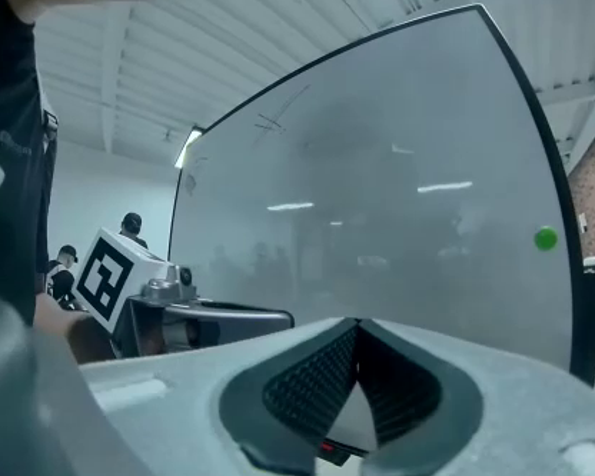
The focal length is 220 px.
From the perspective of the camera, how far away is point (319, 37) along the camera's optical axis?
52.14 inches

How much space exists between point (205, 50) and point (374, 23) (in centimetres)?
143.6

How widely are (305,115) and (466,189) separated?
0.40 meters

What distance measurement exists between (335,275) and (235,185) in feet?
1.34

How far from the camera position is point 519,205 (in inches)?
7.38

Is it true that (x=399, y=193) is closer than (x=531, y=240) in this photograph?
No

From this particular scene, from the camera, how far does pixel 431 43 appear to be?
276 mm

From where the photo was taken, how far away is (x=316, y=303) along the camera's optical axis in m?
0.40

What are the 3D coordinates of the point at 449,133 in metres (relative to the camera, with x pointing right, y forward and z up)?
(0.231, 0.257, 0.164)

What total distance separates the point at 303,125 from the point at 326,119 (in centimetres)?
6.6

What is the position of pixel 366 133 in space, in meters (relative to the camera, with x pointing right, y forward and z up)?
(0.122, 0.359, 0.195)

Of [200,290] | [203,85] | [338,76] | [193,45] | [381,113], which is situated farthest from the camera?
[203,85]

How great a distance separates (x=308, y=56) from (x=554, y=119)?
3.13m

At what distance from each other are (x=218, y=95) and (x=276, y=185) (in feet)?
7.39

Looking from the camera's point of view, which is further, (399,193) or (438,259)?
(399,193)

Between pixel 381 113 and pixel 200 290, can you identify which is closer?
pixel 381 113

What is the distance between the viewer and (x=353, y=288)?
0.35 m

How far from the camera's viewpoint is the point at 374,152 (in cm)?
34.6

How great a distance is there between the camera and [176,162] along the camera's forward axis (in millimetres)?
2837

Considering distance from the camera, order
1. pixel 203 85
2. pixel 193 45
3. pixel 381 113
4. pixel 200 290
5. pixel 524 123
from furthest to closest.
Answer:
pixel 203 85 > pixel 193 45 > pixel 200 290 > pixel 381 113 > pixel 524 123

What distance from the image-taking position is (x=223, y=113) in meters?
2.39

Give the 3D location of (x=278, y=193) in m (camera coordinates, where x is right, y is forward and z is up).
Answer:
(-0.046, 0.496, 0.099)

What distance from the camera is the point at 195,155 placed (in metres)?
0.88
